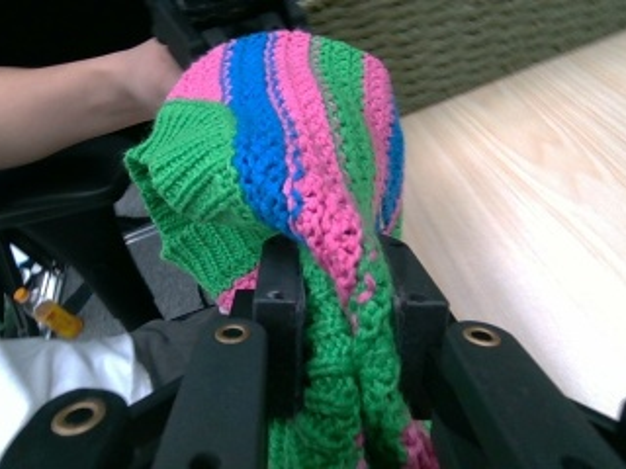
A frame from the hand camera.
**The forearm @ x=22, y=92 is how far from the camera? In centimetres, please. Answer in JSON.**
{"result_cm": 32.7}

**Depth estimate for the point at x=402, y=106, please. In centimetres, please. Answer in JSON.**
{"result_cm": 37.2}

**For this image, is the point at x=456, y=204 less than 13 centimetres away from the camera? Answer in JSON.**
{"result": false}

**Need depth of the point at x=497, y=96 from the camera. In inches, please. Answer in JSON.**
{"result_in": 14.2}

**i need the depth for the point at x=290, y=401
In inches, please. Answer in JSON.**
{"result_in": 3.2}

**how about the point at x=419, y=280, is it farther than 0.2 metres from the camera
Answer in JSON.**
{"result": false}

